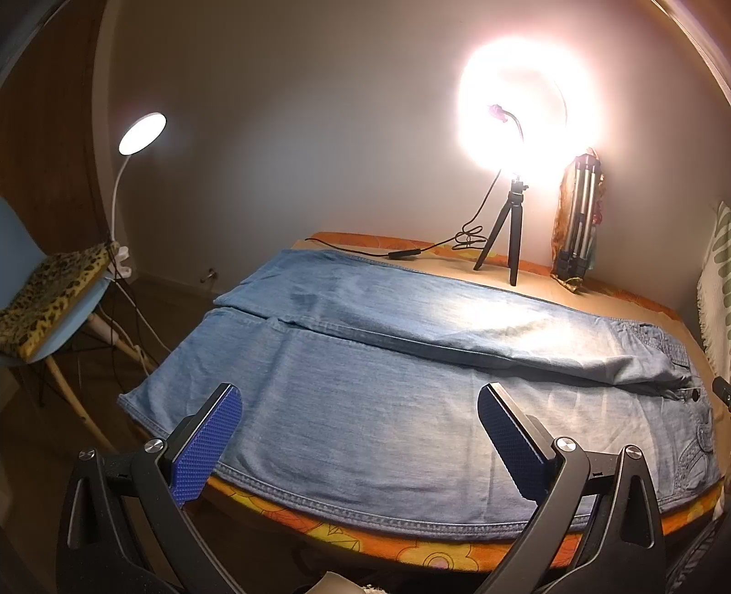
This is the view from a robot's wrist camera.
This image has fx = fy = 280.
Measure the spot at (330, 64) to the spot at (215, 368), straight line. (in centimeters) about 68.2 cm
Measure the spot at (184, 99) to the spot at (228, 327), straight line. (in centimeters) about 88.5 cm
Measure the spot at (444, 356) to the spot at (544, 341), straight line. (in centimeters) about 17.4 cm
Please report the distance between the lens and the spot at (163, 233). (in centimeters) about 100.5 cm
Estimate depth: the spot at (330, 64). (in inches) about 19.2 in
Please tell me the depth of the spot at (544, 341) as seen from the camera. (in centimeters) about 35.4 cm
